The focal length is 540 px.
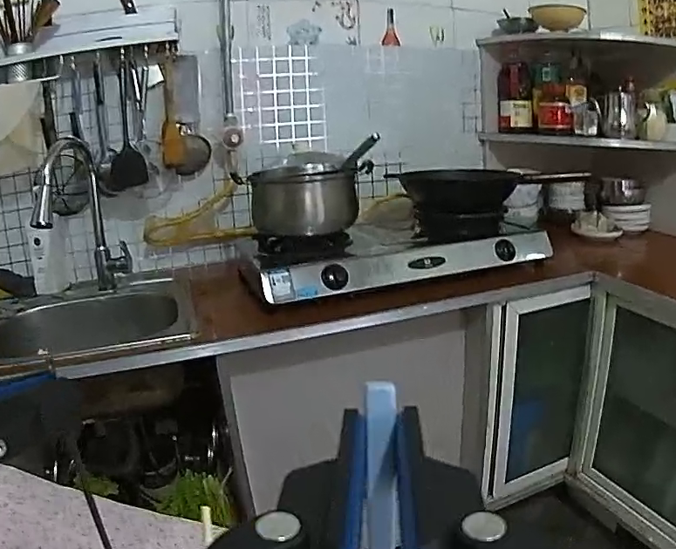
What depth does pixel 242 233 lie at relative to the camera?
4.897ft

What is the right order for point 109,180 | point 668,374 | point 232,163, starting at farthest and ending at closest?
point 232,163 → point 109,180 → point 668,374

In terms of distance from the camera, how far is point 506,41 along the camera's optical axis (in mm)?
1535

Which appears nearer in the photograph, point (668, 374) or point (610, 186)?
point (668, 374)

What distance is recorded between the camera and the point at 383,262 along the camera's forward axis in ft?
3.664

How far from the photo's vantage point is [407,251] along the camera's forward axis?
3.758 ft

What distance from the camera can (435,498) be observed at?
0.086m

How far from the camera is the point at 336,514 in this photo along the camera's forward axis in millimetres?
82

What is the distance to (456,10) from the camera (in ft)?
5.149

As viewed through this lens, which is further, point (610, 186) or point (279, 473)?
point (610, 186)

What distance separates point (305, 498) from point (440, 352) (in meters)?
1.155

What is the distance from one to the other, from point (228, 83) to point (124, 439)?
0.967 meters

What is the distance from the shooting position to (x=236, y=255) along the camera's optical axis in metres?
1.506

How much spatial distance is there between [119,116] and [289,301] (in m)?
0.666

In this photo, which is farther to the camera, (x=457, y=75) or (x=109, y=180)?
(x=457, y=75)

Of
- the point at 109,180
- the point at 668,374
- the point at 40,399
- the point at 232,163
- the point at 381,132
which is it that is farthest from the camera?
the point at 381,132

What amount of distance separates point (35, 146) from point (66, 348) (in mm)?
550

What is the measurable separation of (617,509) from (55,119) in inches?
71.70

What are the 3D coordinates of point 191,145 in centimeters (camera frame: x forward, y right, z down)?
(134.8, -38.7, -33.6)

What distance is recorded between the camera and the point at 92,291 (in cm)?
128.9

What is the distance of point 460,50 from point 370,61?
1.063ft

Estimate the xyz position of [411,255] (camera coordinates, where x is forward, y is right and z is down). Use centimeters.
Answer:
(114.1, 15.6, -4.0)

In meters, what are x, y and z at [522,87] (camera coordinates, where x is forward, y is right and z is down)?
(1.588, 0.585, -0.607)
